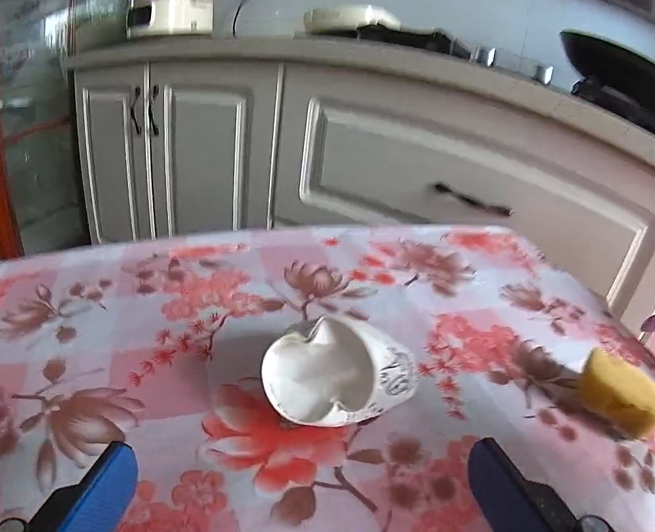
What is the depth value of pixel (301,148)?
71.9 centimetres.
How far off is the crushed white paper cup at (338,373) from whoever took this picture?
16.5 centimetres.
How far does pixel (557,327) lie from the point of view of this shot?
30.6 centimetres.
How far does the camera sit from pixel (595,461)?
18.3 centimetres.
What is the distance between the camera and pixel (280,25)?
119.3 centimetres.
